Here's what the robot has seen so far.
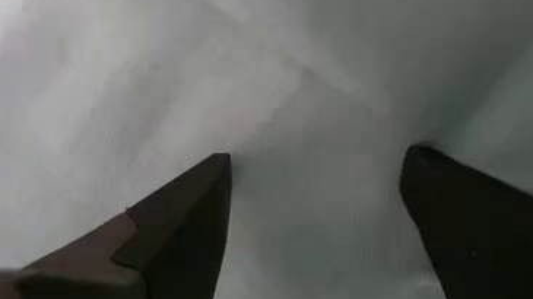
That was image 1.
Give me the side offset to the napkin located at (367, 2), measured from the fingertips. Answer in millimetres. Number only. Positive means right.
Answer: +9
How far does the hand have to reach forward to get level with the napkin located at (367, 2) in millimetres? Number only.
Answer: 9
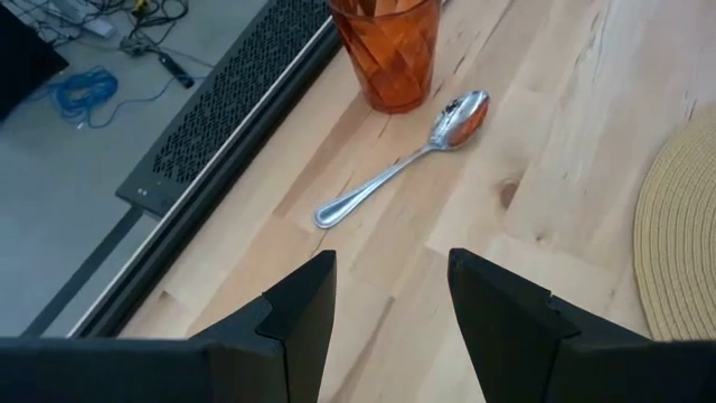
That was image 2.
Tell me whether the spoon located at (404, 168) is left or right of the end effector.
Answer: right
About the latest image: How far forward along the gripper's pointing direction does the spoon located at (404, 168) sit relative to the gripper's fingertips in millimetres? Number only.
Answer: 216
